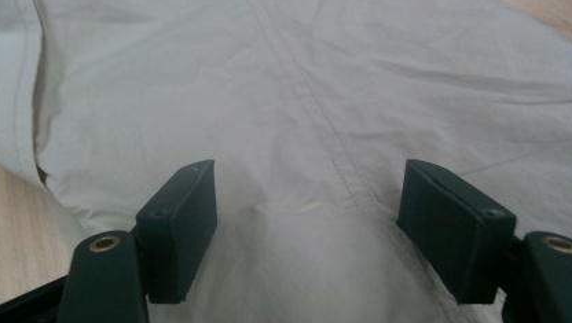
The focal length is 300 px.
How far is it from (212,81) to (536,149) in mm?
142

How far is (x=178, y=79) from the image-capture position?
0.144m

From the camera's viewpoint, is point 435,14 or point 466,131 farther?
point 435,14

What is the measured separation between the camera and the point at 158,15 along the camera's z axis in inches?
6.39

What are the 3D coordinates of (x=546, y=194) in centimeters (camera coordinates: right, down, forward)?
(9.7, 1.2, 11.1)

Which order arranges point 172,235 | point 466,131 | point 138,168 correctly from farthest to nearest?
1. point 466,131
2. point 138,168
3. point 172,235

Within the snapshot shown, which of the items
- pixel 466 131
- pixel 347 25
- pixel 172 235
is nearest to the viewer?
pixel 172 235

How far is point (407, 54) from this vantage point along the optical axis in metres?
0.142

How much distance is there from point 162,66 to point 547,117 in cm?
17.3

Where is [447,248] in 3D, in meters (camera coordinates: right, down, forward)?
(0.037, 0.020, 0.069)

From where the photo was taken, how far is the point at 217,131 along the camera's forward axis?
129mm

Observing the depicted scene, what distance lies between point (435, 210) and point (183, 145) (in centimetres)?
9.1

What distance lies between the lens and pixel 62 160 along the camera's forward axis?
0.105m

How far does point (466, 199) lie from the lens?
0.065 metres

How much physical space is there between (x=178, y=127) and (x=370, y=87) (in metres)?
0.088

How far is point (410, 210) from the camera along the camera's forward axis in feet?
0.272

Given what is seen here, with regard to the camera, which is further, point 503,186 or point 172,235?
point 503,186

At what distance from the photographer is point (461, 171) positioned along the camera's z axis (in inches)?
4.43

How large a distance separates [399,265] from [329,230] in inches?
0.99

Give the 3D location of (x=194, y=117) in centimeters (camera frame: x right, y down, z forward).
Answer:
(-4.1, -2.0, 13.3)

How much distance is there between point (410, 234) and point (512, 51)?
118 mm

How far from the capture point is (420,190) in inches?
3.11
